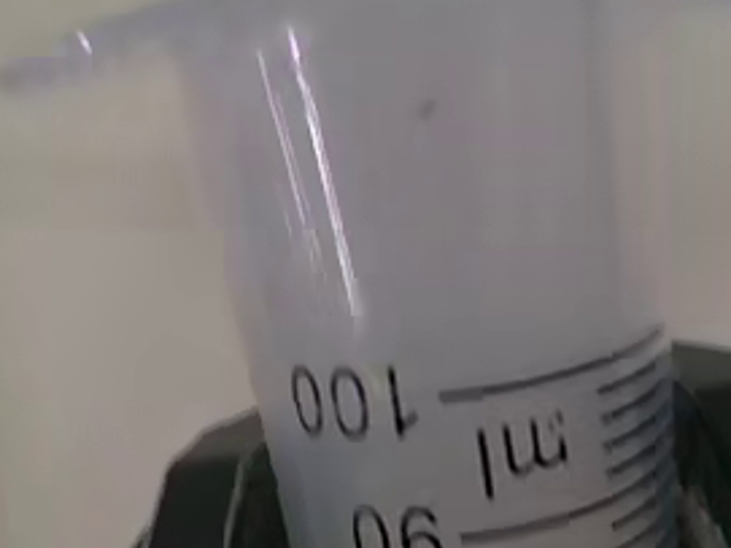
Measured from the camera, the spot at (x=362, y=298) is 3 inches away.
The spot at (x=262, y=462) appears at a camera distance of 3 inches.
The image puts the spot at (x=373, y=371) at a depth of 3 inches.
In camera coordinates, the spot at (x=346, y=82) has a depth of 3 inches.
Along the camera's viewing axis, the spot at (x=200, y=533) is 3 inches out.
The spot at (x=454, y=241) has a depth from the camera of 3 inches.
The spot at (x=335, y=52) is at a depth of 3 inches.
